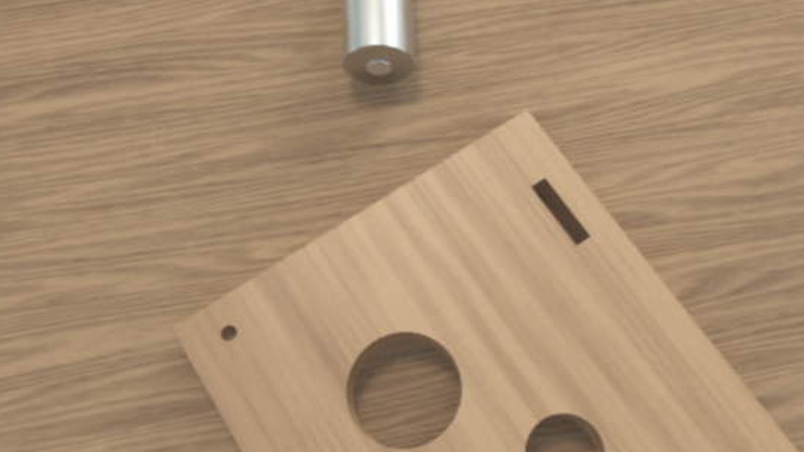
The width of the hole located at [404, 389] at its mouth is 0.05 meters.
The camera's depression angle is 70 degrees.
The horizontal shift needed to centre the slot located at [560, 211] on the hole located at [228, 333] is 0.14 meters.
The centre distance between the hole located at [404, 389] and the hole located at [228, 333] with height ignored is 0.07 meters.
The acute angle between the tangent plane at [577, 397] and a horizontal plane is 0 degrees.
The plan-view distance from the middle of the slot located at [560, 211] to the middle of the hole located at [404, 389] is 0.10 meters.
